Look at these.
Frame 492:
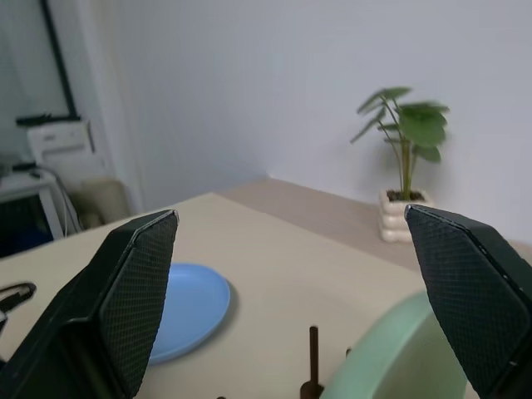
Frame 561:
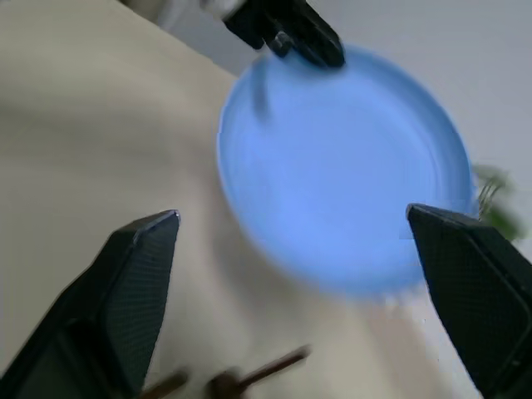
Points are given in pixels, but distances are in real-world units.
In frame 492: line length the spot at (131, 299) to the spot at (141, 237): 14 millimeters
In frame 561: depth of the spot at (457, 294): 77 millimeters
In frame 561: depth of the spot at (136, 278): 70 millimeters
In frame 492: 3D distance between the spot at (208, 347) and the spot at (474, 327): 370 millimeters
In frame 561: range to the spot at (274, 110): 260 millimeters
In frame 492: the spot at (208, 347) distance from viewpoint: 391 millimeters
